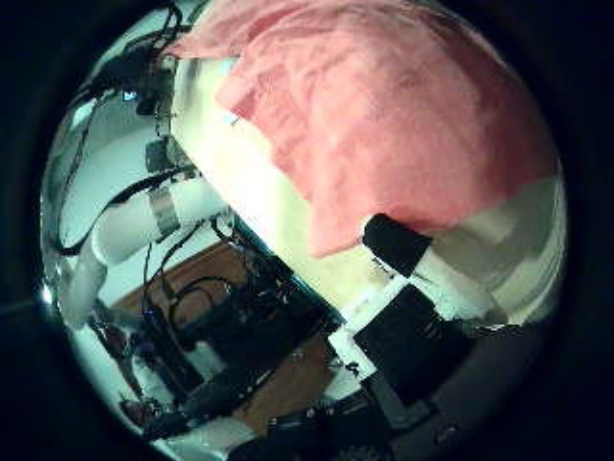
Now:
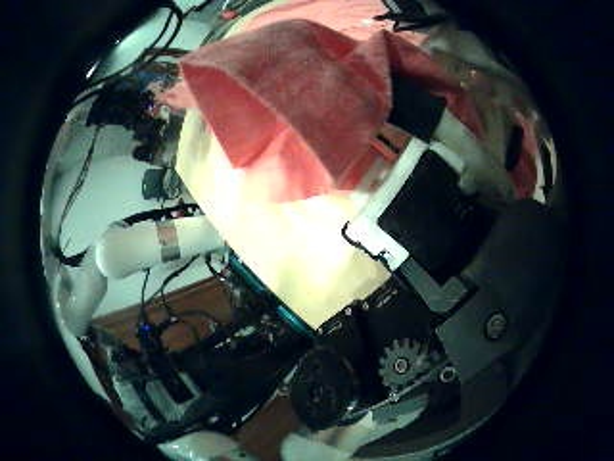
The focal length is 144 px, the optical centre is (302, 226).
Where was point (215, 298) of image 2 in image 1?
[230, 261]
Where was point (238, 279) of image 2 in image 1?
[248, 244]
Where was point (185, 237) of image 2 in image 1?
[184, 206]
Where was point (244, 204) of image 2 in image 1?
[242, 156]
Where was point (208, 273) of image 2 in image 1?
[217, 238]
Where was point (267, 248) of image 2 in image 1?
[275, 210]
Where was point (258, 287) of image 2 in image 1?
[267, 253]
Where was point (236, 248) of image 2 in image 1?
[239, 212]
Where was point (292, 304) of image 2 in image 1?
[307, 277]
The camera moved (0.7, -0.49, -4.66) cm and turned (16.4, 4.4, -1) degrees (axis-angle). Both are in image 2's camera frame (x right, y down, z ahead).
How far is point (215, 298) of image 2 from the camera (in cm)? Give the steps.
In image 1: (230, 261)
Lens distortion: too large to triangulate
Depth by eye: about 126.9 cm
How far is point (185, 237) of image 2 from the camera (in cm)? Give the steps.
In image 1: (184, 206)
Lens distortion: too large to triangulate
Depth by eye: about 26.1 cm
